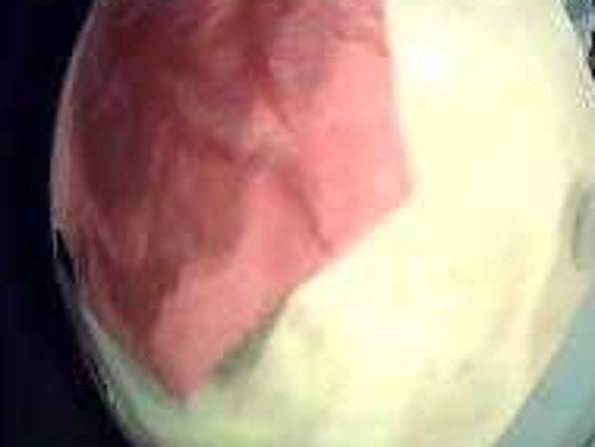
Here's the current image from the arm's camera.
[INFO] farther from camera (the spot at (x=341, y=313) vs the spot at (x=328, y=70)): spot at (x=341, y=313)
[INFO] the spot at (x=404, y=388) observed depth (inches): 7.4
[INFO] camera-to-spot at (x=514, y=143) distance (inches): 5.1
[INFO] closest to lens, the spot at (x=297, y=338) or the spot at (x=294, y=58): spot at (x=294, y=58)
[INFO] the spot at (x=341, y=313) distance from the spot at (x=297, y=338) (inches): 1.4
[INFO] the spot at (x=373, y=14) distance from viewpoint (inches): 3.4
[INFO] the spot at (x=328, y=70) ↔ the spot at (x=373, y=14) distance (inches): 1.4
